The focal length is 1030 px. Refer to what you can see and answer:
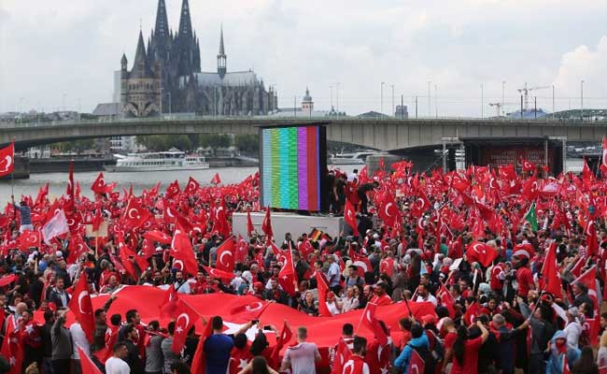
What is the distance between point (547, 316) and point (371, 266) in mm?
5100

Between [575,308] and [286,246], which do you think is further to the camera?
[286,246]

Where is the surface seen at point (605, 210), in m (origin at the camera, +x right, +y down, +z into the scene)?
(6.90, 0.54, 23.62)

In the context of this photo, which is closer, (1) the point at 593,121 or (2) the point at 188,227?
(2) the point at 188,227

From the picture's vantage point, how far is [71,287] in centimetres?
1474

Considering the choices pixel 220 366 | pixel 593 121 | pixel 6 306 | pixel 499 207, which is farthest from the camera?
pixel 593 121

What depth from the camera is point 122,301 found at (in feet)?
41.7

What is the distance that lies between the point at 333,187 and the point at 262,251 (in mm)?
7973

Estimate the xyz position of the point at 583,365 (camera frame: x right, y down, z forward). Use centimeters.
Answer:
(231, 147, 855)

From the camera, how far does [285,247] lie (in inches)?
771

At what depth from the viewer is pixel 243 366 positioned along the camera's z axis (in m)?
9.59

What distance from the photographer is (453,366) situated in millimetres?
9812

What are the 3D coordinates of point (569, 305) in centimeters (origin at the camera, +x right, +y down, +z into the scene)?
(319, 142, 1242)

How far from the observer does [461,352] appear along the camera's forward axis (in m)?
9.70

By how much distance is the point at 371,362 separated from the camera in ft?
33.3

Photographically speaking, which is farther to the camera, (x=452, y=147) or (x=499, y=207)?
(x=452, y=147)

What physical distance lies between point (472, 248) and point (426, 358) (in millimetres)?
5915

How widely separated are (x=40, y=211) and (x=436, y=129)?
49232 millimetres

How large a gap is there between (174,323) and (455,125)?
6521 cm

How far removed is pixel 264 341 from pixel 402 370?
1346 millimetres

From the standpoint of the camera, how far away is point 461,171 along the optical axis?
156 ft

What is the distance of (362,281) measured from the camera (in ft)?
47.4

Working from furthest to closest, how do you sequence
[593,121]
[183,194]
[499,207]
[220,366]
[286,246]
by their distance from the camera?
[593,121]
[183,194]
[499,207]
[286,246]
[220,366]
